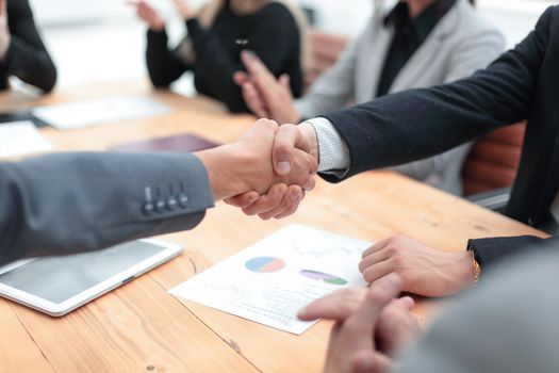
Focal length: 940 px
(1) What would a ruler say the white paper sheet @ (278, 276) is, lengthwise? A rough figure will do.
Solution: 0.3 m.
